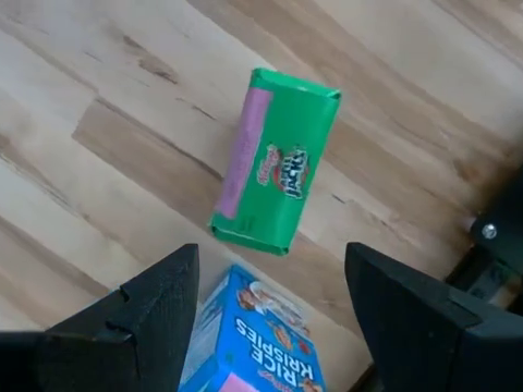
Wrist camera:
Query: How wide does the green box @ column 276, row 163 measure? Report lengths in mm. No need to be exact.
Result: approx. 36 mm
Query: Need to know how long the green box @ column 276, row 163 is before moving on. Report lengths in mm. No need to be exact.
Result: approx. 73 mm
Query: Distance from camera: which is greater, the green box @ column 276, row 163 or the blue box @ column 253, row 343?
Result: the blue box
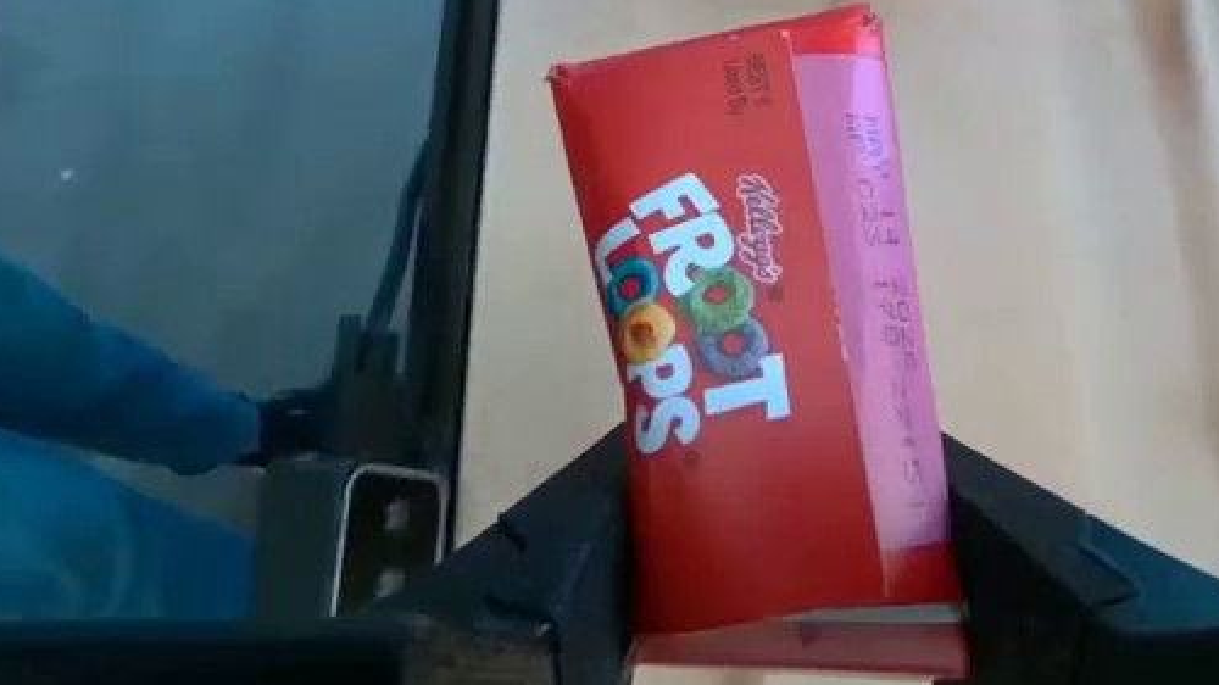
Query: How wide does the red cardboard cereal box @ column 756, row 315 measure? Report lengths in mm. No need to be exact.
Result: approx. 32 mm
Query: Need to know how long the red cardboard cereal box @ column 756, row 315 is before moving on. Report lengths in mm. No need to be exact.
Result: approx. 70 mm
